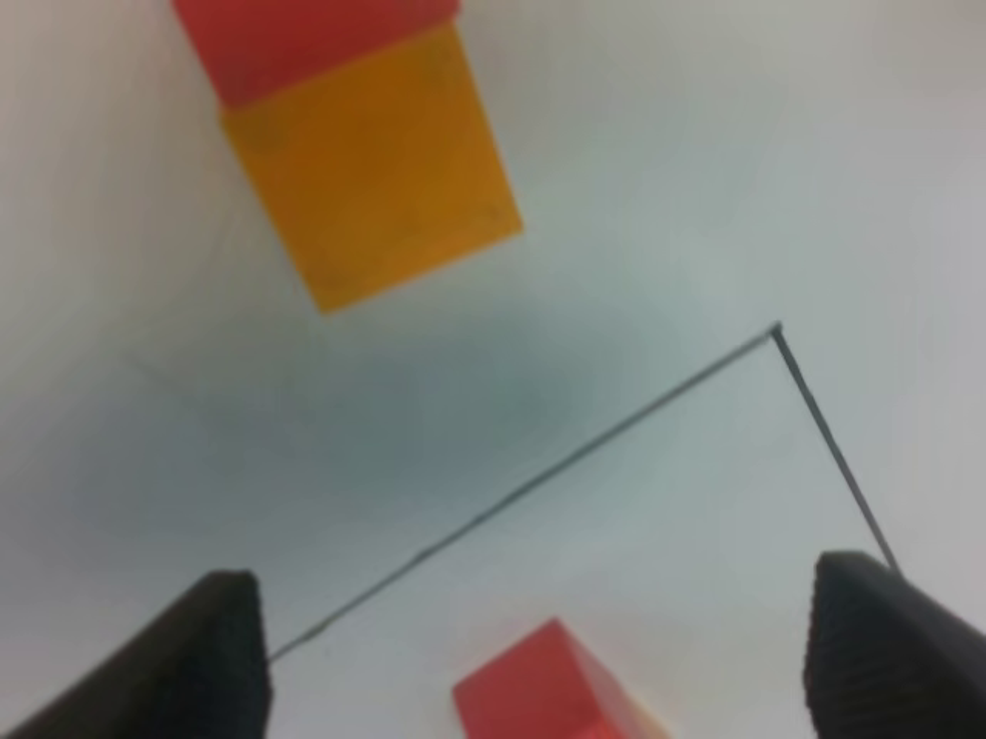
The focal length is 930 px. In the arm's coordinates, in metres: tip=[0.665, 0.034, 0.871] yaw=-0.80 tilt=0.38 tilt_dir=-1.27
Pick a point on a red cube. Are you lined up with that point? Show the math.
Red cube: pixel (308, 39)
Spot straight below the gripper: (346, 272)
Gap right in the image ≈ -0.008 m
Gap up in the image ≈ 0.056 m
Image right, in the arm's axes = (cos(yaw), sin(yaw)) = (cos(-0.80), sin(-0.80)) = (0.697, -0.717)
Image up, in the arm's axes = (-sin(yaw), cos(yaw)) = (0.717, 0.697)
Move = gap right * image right + gap up * image up = -0.008 * (0.697, -0.717) + 0.056 * (0.717, 0.697) = (0.035, 0.045) m
New position = tip + move = (0.665, 0.034) + (0.035, 0.045) = (0.700, 0.079) m
Distance to move = sqrt(0.035^2 + 0.045^2) = 0.057 m
Lined up (within 0.02 m)? 0.057 >= 0.02, so no
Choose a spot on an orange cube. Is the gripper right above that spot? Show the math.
Orange cube: pixel (370, 168)
Spot straight below the gripper: (346, 272)
Gap right in the image ≈ -0.001 m
Gap up in the image ≈ 0.036 m
Image right, in the arm's axes = (cos(yaw), sin(yaw)) = (cos(-0.80), sin(-0.80)) = (0.697, -0.717)
Image up, in the arm's axes = (-sin(yaw), cos(yaw)) = (0.717, 0.697)
Move = gap right * image right + gap up * image up = -0.001 * (0.697, -0.717) + 0.036 * (0.717, 0.697) = (0.025, 0.026) m
New position = tip + move = (0.665, 0.034) + (0.025, 0.026) = (0.690, 0.060) m
Distance to move = sqrt(0.025^2 + 0.026^2) = 0.036 m
Lined up (within 0.02 m)? 0.036 >= 0.02, so no
